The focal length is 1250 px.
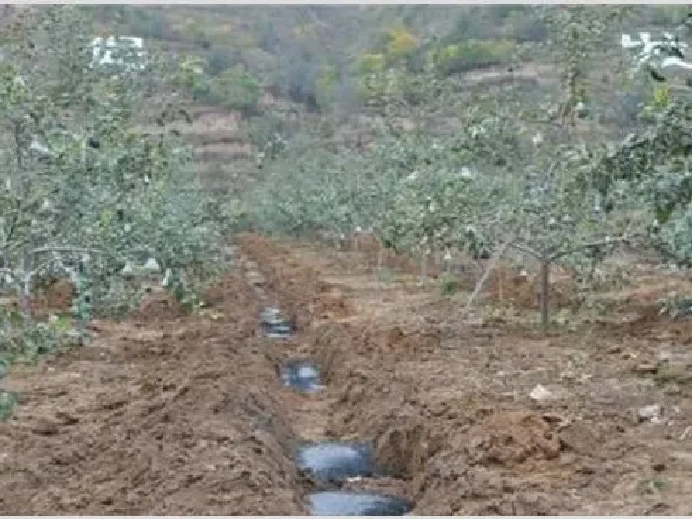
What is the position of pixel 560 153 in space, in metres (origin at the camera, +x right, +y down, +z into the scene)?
(2.20, -1.09, 12.83)

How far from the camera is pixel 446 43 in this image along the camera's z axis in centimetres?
4958

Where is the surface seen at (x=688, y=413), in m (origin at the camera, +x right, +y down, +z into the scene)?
(2.35, 1.06, 8.62)

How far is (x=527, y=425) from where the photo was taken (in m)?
7.88

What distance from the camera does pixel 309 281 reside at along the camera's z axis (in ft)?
75.1

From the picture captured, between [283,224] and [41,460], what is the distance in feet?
116

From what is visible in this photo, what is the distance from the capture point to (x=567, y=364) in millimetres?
10980

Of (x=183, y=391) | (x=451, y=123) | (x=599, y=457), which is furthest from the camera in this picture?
(x=451, y=123)

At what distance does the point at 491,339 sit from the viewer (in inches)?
512

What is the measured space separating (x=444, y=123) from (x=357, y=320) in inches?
483

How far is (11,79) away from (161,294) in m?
10.2

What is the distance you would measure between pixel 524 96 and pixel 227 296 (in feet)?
33.3

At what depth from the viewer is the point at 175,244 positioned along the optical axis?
605 inches

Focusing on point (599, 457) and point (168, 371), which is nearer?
point (599, 457)

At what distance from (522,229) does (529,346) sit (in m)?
1.63

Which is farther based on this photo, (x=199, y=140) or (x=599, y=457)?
(x=199, y=140)

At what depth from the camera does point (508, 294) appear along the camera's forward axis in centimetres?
1747

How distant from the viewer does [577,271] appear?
14373 millimetres

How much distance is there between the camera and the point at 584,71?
47.1 ft

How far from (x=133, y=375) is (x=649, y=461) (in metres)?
5.36

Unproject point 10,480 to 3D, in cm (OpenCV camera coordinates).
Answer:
(-194, 128, 716)

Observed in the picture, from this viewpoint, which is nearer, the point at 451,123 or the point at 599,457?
the point at 599,457

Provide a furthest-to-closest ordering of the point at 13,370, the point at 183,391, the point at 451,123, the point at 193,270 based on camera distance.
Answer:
the point at 451,123 > the point at 193,270 > the point at 13,370 > the point at 183,391
